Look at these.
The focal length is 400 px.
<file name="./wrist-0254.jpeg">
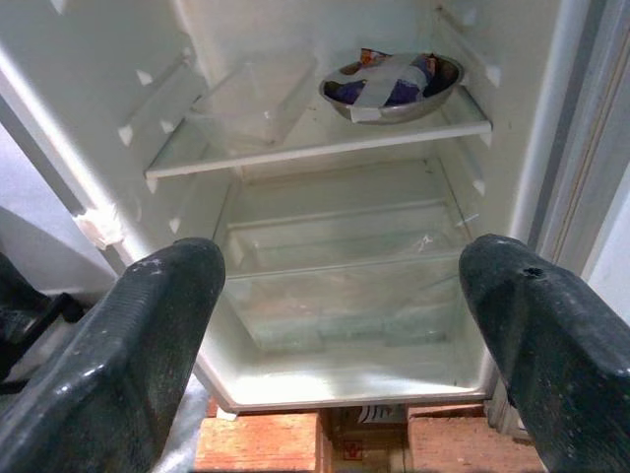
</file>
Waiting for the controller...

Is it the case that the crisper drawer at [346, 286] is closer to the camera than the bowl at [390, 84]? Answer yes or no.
no
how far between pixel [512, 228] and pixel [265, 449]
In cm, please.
Somewhere around 51.1 cm.
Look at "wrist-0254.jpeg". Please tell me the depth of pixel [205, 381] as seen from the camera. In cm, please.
About 60.4 cm.
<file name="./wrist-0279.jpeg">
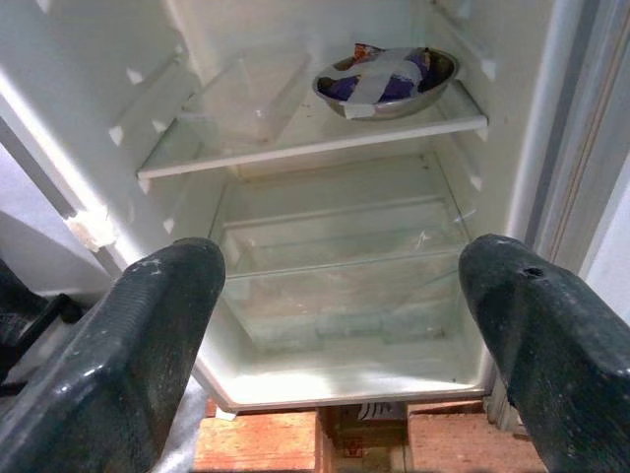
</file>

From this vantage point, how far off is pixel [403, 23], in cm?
It's roughly 56.2 cm from the lens.
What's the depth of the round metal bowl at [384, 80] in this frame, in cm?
Close to 42.7 cm.
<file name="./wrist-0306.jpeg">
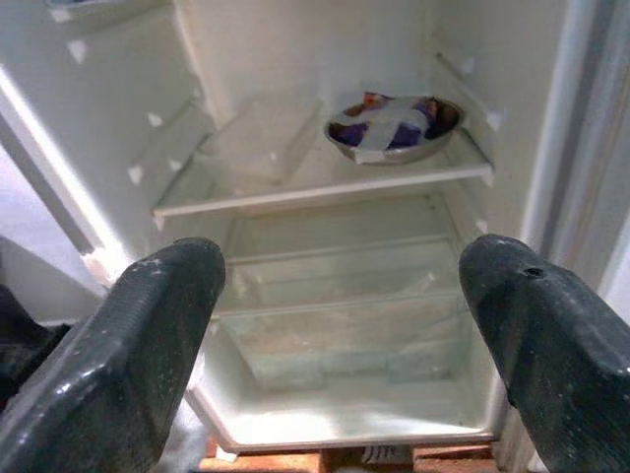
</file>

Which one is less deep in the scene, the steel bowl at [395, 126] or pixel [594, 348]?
Pixel [594, 348].
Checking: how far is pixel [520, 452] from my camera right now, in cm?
The camera is 50.8 cm from pixel [520, 452].
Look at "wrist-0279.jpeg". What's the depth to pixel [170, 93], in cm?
Pixel [170, 93] sits about 53.8 cm away.
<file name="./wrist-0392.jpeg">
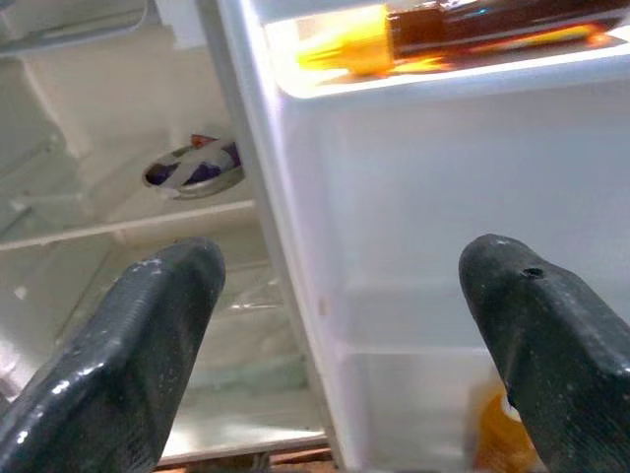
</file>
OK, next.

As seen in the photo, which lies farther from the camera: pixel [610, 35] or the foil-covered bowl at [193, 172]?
Looks like the foil-covered bowl at [193, 172].
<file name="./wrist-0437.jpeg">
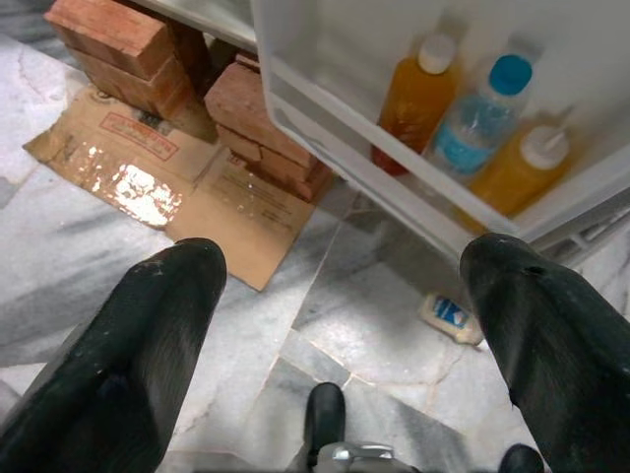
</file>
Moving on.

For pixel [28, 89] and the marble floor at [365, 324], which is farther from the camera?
Pixel [28, 89].
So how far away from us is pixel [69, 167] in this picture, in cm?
I'd estimate 81.8 cm.
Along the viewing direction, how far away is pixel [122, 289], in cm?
Its depth is about 6.8 cm.
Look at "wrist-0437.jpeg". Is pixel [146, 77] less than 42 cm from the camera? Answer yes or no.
no
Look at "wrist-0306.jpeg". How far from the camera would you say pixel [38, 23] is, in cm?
Its depth is about 33.3 cm.
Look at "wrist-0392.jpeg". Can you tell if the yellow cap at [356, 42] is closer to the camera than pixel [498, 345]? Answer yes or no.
no
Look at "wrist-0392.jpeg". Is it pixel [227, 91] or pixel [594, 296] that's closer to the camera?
Pixel [594, 296] is in front.
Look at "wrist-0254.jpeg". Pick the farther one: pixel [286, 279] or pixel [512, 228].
Looks like pixel [286, 279].
